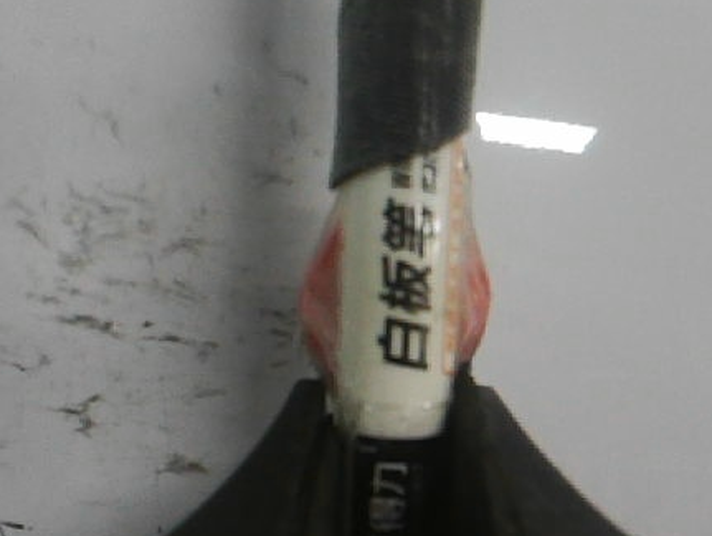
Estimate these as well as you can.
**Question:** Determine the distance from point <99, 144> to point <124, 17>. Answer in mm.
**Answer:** Around 21 mm.

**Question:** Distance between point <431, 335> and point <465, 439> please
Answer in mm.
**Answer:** Around 14 mm.

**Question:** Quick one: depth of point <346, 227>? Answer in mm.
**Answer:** Around 108 mm.

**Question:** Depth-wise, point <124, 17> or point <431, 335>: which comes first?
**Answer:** Point <431, 335>.

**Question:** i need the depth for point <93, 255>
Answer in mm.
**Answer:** Around 139 mm.

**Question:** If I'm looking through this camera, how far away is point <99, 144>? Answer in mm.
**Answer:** Around 136 mm.

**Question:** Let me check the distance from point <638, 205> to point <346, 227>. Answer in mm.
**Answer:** Around 71 mm.

